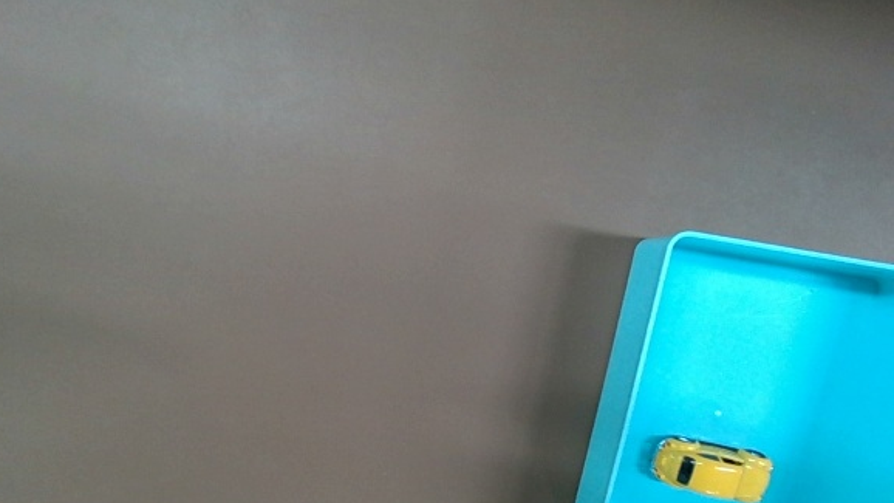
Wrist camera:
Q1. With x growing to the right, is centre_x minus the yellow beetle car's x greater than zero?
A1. no

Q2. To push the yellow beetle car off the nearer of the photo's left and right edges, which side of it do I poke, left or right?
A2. left

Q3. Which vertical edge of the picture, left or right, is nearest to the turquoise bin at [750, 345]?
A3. right

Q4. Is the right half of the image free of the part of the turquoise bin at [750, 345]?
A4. no

